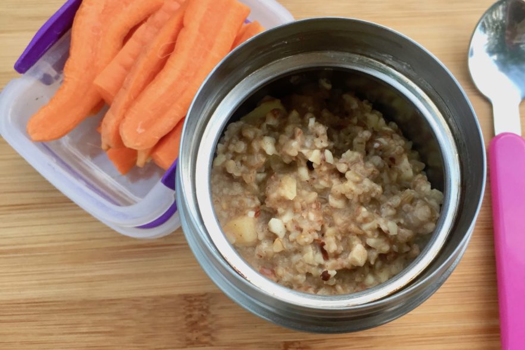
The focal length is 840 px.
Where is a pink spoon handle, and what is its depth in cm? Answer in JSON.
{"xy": [516, 255], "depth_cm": 31.0}
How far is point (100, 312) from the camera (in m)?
0.317
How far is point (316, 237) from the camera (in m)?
0.283
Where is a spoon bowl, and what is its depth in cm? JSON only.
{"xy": [507, 58], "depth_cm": 33.3}
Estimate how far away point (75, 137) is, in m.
0.339
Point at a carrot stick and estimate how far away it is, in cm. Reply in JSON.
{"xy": [93, 48], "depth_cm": 31.7}
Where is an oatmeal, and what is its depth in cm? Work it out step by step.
Pixel: (321, 192)
Opposite edges: (219, 144), (424, 236)
Span in pixels = √((424 - 219)² + (236 - 144)²) = 225 px
Physical span ≈ 7.6 cm
Depth = focal length · physical span / span in pixels = 840 · 7.6 / 225 = 28.4 cm
